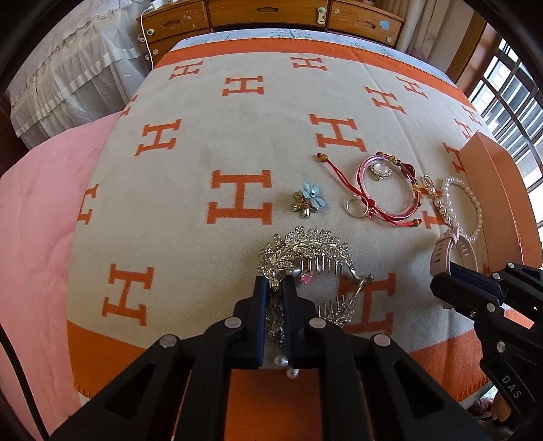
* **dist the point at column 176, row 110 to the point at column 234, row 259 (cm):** 17.8
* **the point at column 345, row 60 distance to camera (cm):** 22.5
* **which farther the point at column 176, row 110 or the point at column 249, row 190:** point at column 176, row 110
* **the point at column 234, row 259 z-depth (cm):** 13.4
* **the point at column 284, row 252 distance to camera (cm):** 12.9
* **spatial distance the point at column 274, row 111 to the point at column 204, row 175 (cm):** 9.3
